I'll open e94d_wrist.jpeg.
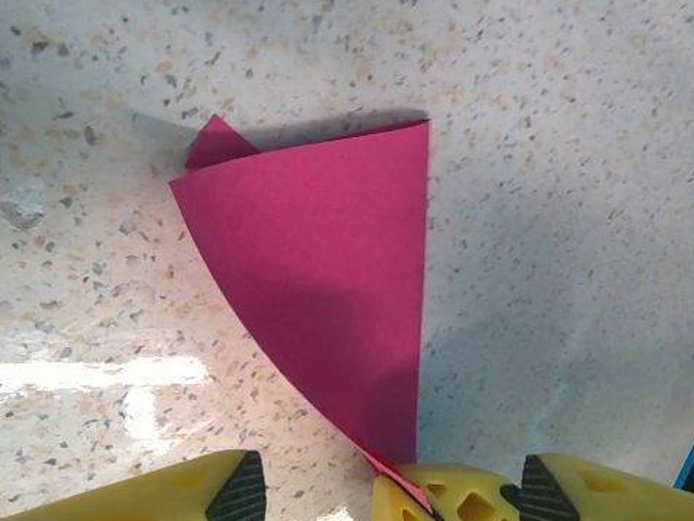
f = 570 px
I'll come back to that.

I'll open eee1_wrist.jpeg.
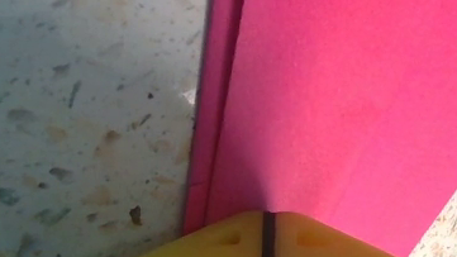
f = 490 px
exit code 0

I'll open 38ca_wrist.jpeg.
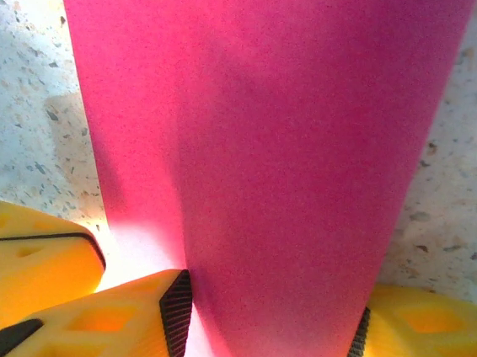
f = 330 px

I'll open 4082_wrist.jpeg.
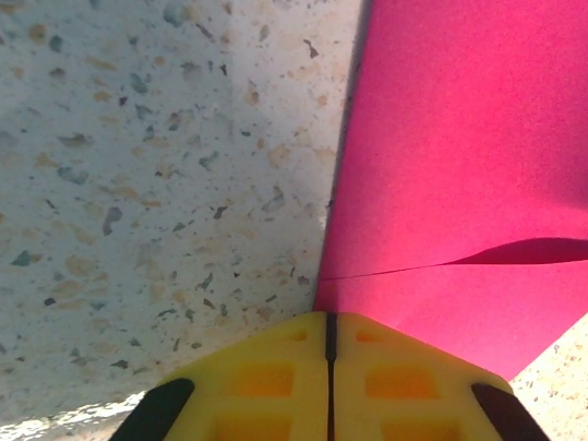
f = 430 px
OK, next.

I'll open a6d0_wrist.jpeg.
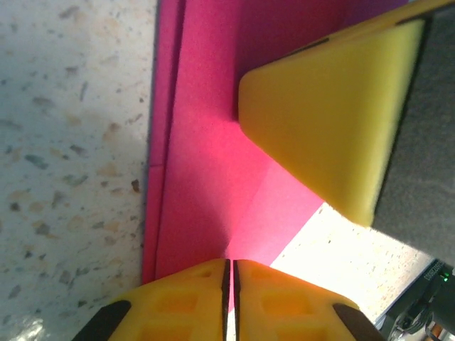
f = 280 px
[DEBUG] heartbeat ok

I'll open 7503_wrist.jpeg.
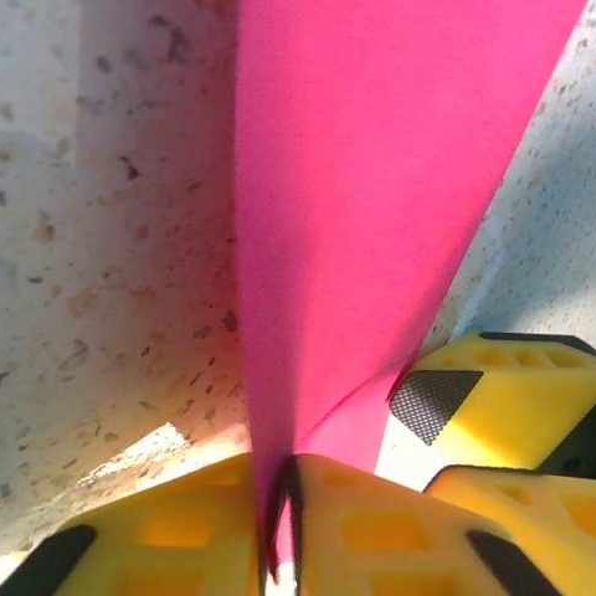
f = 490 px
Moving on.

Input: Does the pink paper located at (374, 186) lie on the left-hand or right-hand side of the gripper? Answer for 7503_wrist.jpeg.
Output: right
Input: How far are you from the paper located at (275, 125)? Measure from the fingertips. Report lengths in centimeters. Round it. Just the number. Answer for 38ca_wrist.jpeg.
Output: 5
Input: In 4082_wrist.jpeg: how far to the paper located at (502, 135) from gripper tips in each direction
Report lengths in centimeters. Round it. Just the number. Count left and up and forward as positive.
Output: -4, +4, +2
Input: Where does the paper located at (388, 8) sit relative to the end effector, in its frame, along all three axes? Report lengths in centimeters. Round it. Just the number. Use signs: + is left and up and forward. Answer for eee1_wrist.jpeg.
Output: -2, +4, +2
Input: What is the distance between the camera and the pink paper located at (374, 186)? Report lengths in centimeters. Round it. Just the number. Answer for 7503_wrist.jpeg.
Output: 9
